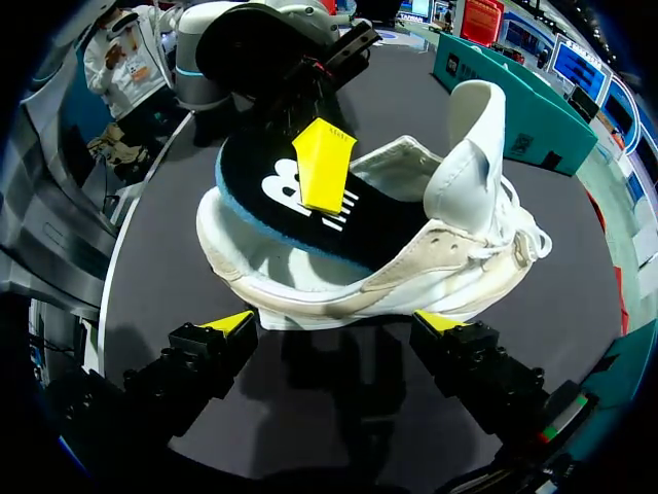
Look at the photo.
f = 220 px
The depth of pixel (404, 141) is 10cm.
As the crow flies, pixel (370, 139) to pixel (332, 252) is 24cm.
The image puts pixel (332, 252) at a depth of 9cm.
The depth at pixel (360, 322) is 17cm.
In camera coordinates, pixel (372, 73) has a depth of 42cm.
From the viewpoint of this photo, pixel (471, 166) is 6cm away.
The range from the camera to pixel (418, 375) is 15cm.
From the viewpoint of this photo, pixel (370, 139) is 28cm away.
